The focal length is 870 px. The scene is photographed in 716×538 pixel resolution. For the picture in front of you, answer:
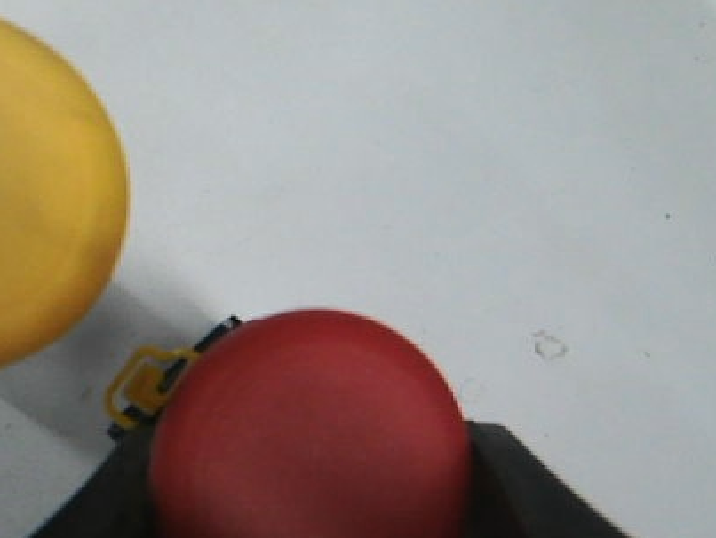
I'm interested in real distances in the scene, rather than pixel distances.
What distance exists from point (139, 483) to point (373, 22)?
125 millimetres

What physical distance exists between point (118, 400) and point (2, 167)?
0.195ft

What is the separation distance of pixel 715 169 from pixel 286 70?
118mm

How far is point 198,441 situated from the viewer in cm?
9.9

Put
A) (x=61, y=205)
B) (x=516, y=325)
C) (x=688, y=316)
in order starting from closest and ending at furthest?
(x=61, y=205) → (x=516, y=325) → (x=688, y=316)

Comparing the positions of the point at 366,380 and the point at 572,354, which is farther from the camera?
the point at 572,354

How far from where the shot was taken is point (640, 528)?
21.1cm

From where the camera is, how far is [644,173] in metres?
0.221

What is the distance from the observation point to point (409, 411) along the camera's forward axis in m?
0.105

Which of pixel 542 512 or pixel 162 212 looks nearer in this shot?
pixel 542 512

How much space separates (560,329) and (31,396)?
0.119 meters

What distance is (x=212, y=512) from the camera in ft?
0.320

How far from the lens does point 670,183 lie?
225 millimetres

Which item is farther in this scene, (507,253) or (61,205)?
(507,253)

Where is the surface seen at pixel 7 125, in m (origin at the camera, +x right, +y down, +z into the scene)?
(-0.035, -0.015, 0.087)

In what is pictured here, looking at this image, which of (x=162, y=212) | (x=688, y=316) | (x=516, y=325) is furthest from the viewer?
(x=688, y=316)

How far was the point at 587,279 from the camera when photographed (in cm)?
21.1

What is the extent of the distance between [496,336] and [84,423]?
0.092 m

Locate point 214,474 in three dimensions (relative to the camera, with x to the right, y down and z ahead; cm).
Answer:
(-1.6, 2.3, 9.8)

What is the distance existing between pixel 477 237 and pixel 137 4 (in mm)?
88

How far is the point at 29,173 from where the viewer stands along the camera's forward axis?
0.287ft

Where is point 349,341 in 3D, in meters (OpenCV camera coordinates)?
(-0.001, 0.009, 0.105)

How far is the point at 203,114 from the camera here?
6.86 inches
